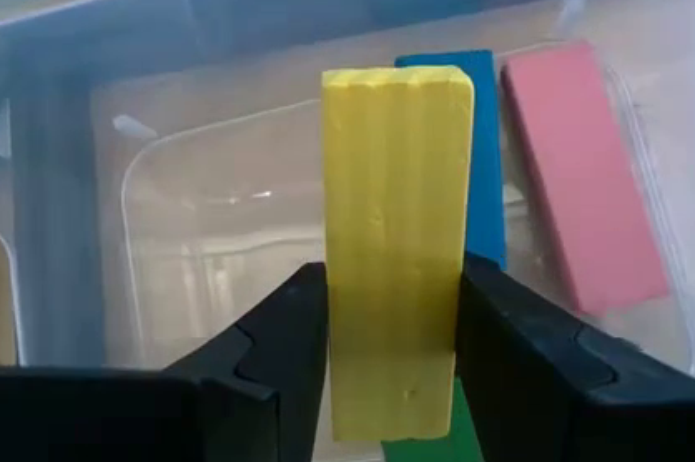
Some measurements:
> After applying np.flipud to the image, which would appear higher, the green block near [416, 457] or the blue block near [486, 223]?
The green block
> After a left-right flip of the picture, where would the small pink wooden block near [611, 266] sit relative to the long yellow bar: right or left?
Left
> After a left-right mirror of this image, would the blue block near [486, 223] sit in the right or left half?
Left
> If a sonar at the camera pinged, whose echo would come back last, the long yellow bar or the green block near [416, 457]?
The green block
> Which horizontal direction in the camera image points from the small pink wooden block near [611, 266] toward the long yellow bar: left or right?
Left
